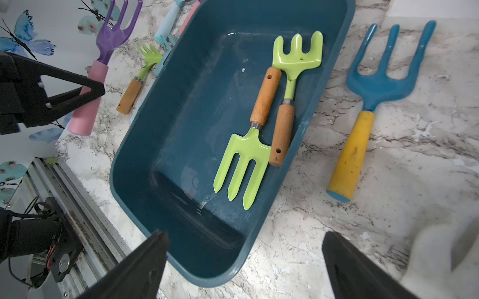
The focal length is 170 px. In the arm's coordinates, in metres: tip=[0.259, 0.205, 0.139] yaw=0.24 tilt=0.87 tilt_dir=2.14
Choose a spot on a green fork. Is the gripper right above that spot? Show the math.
Green fork: at (243, 160)
Where the gripper would land: (278, 227)
Offset right in the image ≈ -0.041 m
Offset up in the image ≈ 0.082 m
Image right, in the arm's axes = (cos(yaw), sin(yaw)) = (cos(0.24), sin(0.24)) = (0.971, 0.238)
Image up, in the arm's axes = (-sin(yaw), cos(yaw)) = (-0.238, 0.971)
Move = offset right · image right + offset up · image up = -0.041 · (0.971, 0.238) + 0.082 · (-0.238, 0.971) = (-0.059, 0.070) m
Goal = tip + move = (0.259, 0.205) + (-0.059, 0.070) = (0.200, 0.275) m
Length of the move = √((-0.059)² + 0.070²) = 0.092 m
Lined up (within 0.02 m)? 0.092 ≥ 0.02, so no
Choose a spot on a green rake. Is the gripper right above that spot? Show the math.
Green rake: at (298, 51)
Where the gripper would land: (278, 227)
Offset right in the image ≈ 0.049 m
Offset up in the image ≈ 0.219 m
Image right, in the arm's axes = (cos(yaw), sin(yaw)) = (cos(0.24), sin(0.24)) = (0.971, 0.238)
Image up, in the arm's axes = (-sin(yaw), cos(yaw)) = (-0.238, 0.971)
Move = offset right · image right + offset up · image up = 0.049 · (0.971, 0.238) + 0.219 · (-0.238, 0.971) = (-0.005, 0.224) m
Goal = tip + move = (0.259, 0.205) + (-0.005, 0.224) = (0.254, 0.429) m
Length of the move = √((-0.005)² + 0.224²) = 0.224 m
Lined up (within 0.02 m)? 0.224 ≥ 0.02, so no
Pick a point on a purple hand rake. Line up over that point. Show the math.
Purple hand rake: at (86, 118)
Where the gripper would land: (278, 227)
Offset right in the image ≈ -0.235 m
Offset up in the image ≈ 0.128 m
Image right, in the arm's axes = (cos(yaw), sin(yaw)) = (cos(0.24), sin(0.24)) = (0.971, 0.238)
Image up, in the arm's axes = (-sin(yaw), cos(yaw)) = (-0.238, 0.971)
Move = offset right · image right + offset up · image up = -0.235 · (0.971, 0.238) + 0.128 · (-0.238, 0.971) = (-0.259, 0.068) m
Goal = tip + move = (0.259, 0.205) + (-0.259, 0.068) = (0.000, 0.273) m
Length of the move = √((-0.259)² + 0.068²) = 0.268 m
Lined up to begin with (within 0.02 m)? 0.268 ≥ 0.02, so no
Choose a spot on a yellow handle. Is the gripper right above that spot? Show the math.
Yellow handle: at (352, 155)
Where the gripper would land: (278, 227)
Offset right in the image ≈ 0.090 m
Offset up in the image ≈ 0.072 m
Image right, in the arm's axes = (cos(yaw), sin(yaw)) = (cos(0.24), sin(0.24)) = (0.971, 0.238)
Image up, in the arm's axes = (-sin(yaw), cos(yaw)) = (-0.238, 0.971)
Move = offset right · image right + offset up · image up = 0.090 · (0.971, 0.238) + 0.072 · (-0.238, 0.971) = (0.070, 0.091) m
Goal = tip + move = (0.259, 0.205) + (0.070, 0.091) = (0.329, 0.296) m
Length of the move = √(0.070² + 0.091²) = 0.115 m
Lined up (within 0.02 m)? 0.115 ≥ 0.02, so no
